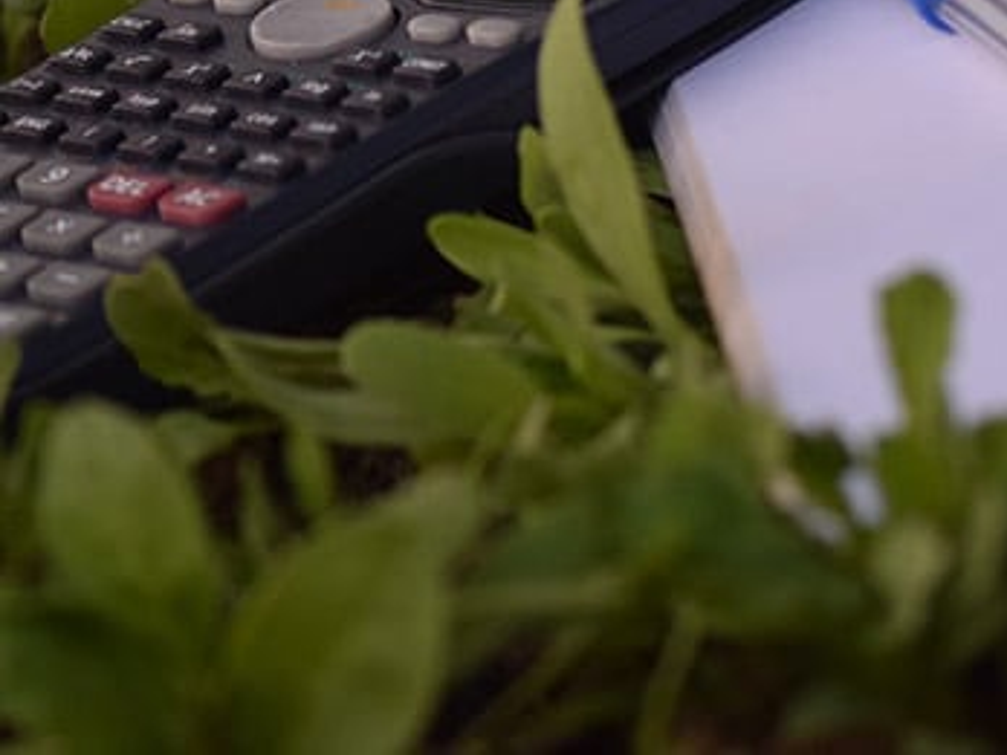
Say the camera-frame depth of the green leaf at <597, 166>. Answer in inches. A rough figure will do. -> 31in
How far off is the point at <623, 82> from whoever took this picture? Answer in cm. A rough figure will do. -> 84cm
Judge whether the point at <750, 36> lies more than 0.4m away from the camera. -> Yes
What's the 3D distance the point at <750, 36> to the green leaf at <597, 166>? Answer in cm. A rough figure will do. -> 8cm
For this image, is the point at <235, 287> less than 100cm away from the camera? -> Yes
